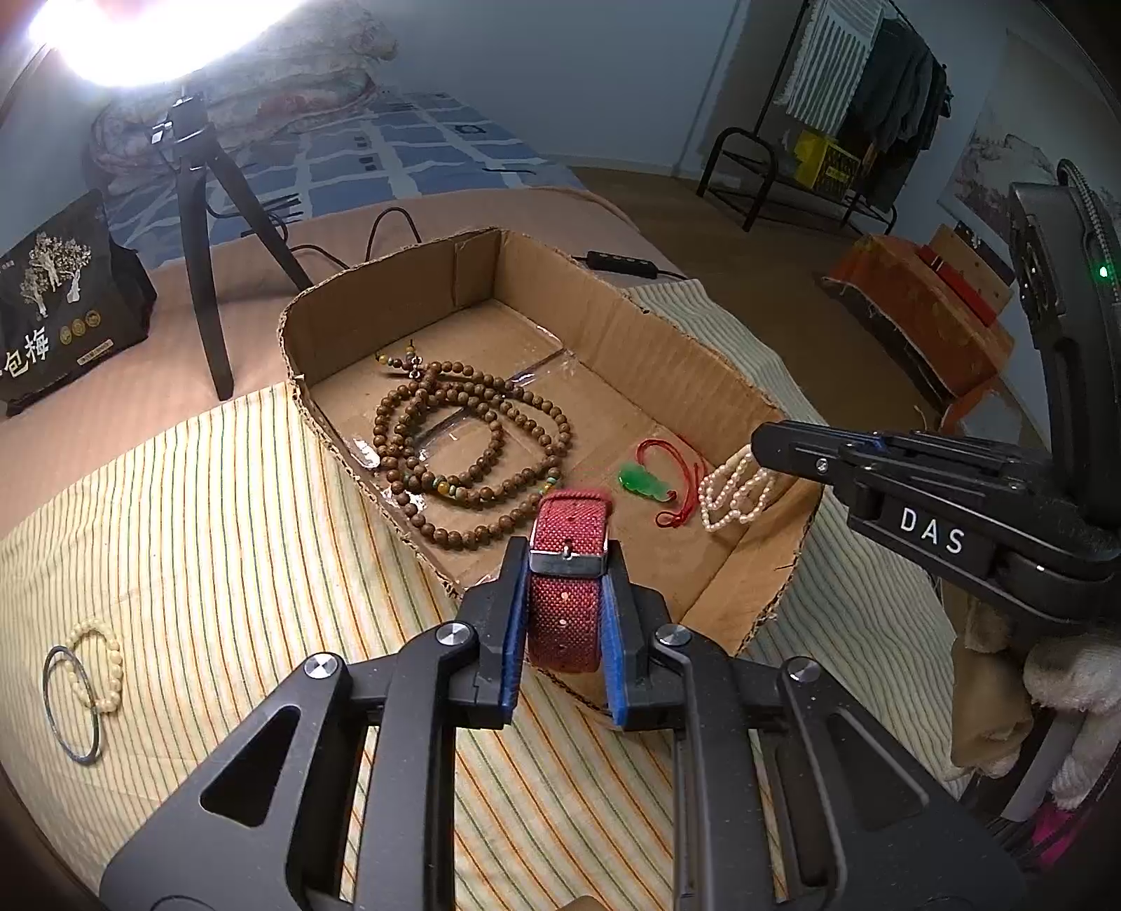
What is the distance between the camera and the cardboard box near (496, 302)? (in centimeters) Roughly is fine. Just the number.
31
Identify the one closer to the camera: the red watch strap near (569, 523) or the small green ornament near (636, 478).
red watch strap
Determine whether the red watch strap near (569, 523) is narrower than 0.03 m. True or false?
true
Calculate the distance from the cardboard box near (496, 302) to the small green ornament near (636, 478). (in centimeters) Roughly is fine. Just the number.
17
